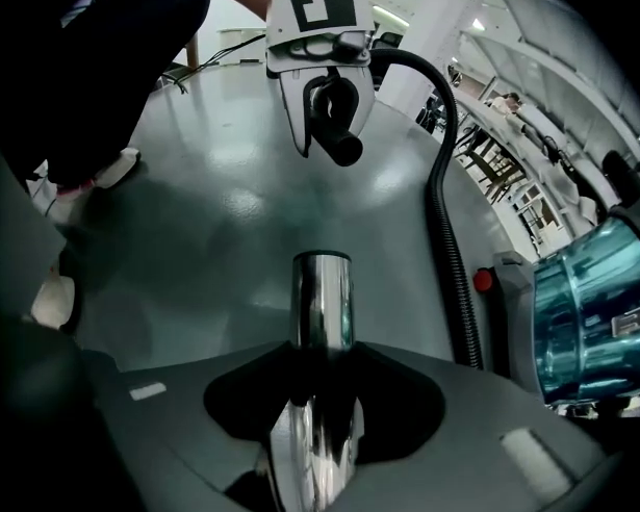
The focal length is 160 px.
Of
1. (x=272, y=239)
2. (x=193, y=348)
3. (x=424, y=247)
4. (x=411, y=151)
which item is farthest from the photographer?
(x=411, y=151)

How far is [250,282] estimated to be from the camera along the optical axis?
0.532ft

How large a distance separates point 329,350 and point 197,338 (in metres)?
0.14

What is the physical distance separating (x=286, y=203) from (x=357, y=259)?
127mm

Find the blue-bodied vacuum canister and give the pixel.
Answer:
[600, 305]

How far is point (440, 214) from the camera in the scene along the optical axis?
247 millimetres

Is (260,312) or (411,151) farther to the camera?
(411,151)

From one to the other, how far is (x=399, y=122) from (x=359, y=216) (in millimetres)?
779

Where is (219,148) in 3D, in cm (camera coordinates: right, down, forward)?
(-19.9, -21.4, 24.8)

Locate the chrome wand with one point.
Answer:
[323, 295]

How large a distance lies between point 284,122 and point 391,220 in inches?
14.24

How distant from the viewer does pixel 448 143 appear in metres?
0.27

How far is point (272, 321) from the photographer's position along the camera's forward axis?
0.493 ft

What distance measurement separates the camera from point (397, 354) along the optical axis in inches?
2.87

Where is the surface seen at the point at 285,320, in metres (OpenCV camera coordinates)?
(-0.036, 0.066, 0.154)

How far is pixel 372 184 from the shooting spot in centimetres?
28.3

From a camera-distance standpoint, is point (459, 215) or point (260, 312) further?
point (459, 215)

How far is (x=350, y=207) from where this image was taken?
24.1cm

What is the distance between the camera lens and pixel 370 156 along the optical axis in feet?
1.10
